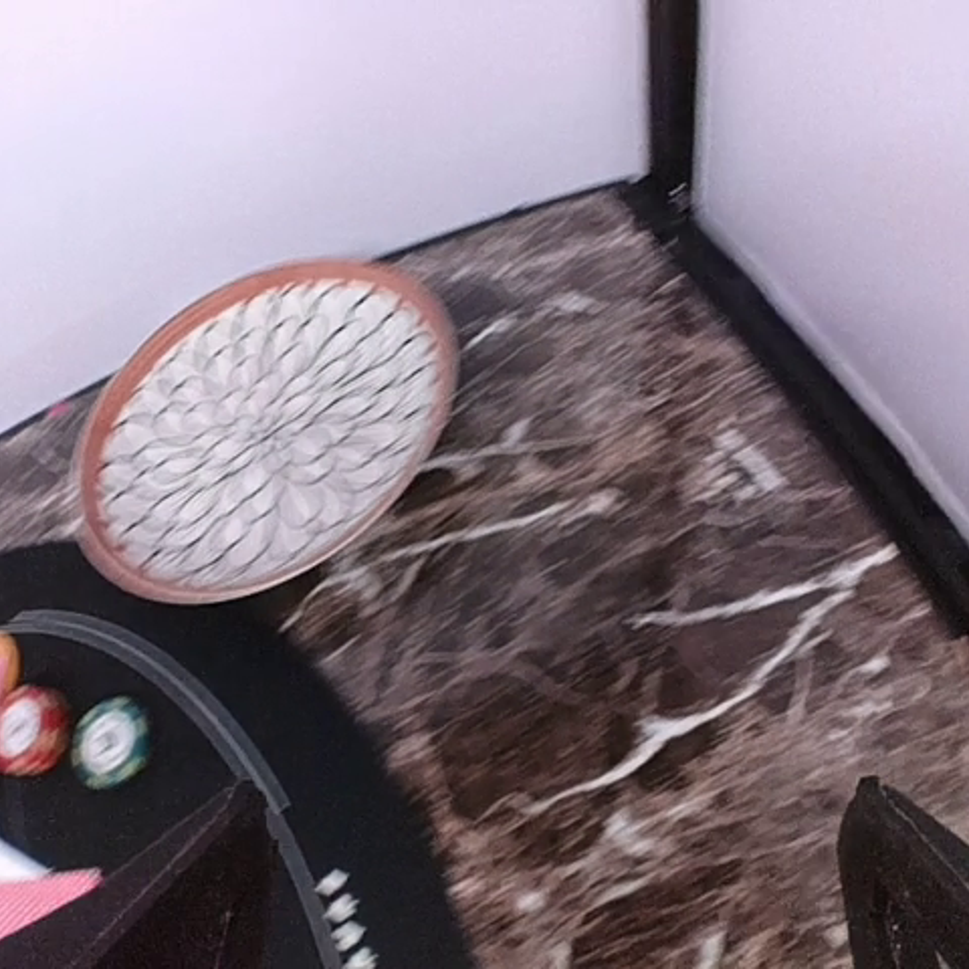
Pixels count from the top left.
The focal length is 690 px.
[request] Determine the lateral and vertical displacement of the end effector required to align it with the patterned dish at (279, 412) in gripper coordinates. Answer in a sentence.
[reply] To line the gripper up with the patterned dish at (279, 412) in its own frame, it should move 14.4 cm to the left and 2.5 cm down.
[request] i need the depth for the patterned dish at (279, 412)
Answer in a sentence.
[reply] The patterned dish at (279, 412) sits 33.9 cm from the camera.
